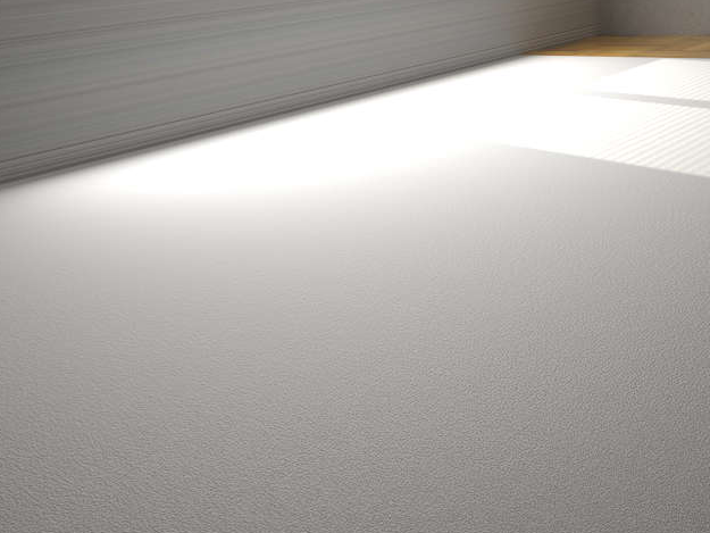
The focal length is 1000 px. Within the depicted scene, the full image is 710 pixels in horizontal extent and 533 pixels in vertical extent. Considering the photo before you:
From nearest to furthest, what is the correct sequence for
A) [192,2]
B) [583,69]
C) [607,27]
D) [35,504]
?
[35,504] → [192,2] → [583,69] → [607,27]

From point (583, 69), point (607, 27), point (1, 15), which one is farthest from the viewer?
point (607, 27)

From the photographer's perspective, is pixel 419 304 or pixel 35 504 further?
pixel 419 304

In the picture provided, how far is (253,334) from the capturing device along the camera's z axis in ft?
7.81

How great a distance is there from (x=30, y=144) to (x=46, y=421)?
2.46 metres

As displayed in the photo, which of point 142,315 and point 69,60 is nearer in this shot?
point 142,315

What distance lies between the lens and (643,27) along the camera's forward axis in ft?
26.9

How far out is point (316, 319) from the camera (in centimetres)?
245

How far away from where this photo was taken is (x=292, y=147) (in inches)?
178

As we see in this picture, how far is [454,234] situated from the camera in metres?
3.08

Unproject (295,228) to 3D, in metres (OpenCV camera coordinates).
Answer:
(-0.19, -0.12, 3.23)

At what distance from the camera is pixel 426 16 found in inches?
251

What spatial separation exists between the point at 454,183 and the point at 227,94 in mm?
1804

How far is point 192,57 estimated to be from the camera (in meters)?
4.84

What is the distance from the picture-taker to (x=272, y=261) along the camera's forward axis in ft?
9.55

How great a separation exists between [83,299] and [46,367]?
45cm

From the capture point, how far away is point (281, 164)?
4186mm

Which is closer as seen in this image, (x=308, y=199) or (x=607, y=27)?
(x=308, y=199)

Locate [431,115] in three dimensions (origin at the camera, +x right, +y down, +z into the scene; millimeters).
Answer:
(390, -773, 5122)

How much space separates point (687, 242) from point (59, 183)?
246cm

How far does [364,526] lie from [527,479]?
0.30 metres

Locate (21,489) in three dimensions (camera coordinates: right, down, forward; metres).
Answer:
(-0.58, 0.38, 1.75)

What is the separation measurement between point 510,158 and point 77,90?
74.9 inches
